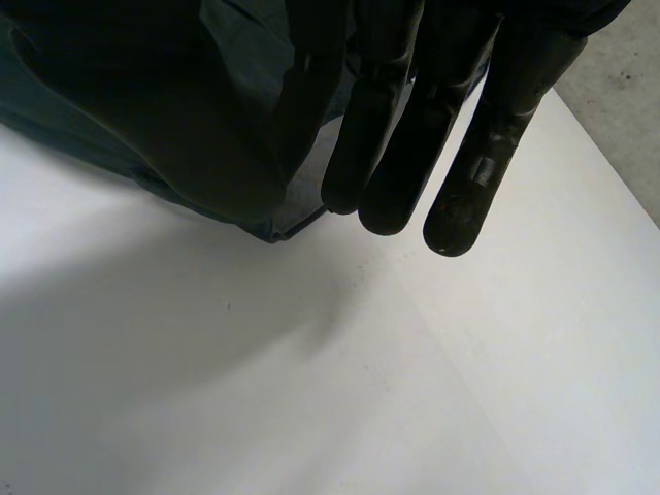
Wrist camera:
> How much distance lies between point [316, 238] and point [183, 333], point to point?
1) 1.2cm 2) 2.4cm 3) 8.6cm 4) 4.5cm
3
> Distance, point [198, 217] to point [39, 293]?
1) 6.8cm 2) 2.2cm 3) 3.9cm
1
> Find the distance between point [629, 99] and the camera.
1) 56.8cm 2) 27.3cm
1
